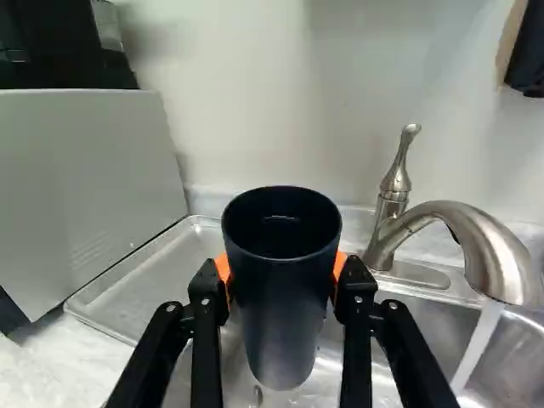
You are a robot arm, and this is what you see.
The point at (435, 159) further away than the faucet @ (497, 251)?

Yes

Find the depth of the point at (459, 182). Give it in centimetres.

40.0 cm

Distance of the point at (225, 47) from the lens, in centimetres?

41.4 cm

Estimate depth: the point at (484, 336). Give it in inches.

6.8 in

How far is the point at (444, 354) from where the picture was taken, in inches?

14.7 in

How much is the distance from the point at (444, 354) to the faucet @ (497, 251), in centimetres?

34.4 cm

